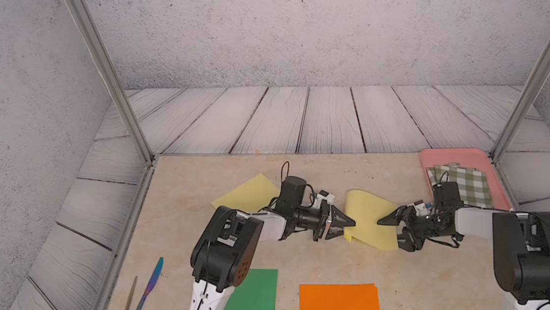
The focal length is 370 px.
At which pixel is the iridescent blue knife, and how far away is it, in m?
(154, 279), 0.949 m
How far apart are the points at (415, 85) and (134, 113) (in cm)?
85.3
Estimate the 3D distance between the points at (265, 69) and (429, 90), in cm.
48.8
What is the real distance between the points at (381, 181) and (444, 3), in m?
0.518
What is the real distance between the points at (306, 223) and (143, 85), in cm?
62.2
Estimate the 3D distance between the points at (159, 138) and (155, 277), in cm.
48.2
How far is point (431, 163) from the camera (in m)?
1.199
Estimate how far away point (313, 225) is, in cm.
95.1
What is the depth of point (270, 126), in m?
1.187
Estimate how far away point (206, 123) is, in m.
1.178
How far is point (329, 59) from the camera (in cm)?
101.7
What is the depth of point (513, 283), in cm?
55.9
